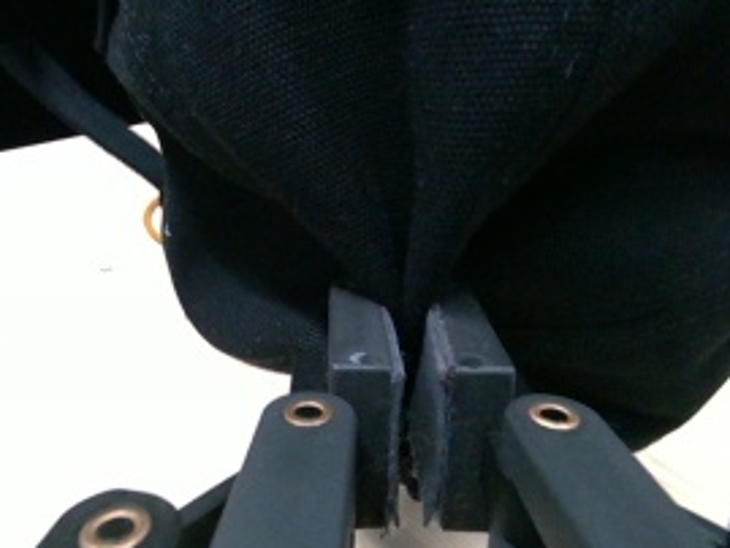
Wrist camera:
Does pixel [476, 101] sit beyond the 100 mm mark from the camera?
no
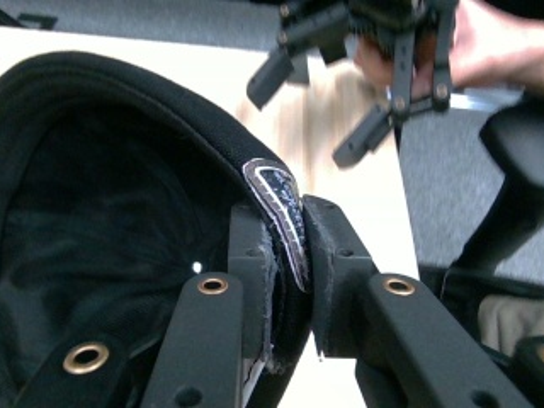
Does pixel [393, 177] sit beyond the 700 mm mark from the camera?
no
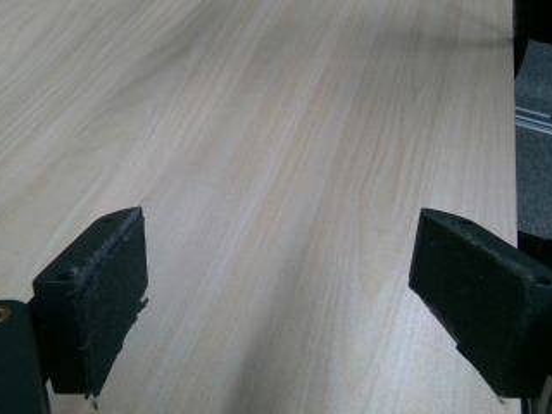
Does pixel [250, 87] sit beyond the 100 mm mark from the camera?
yes
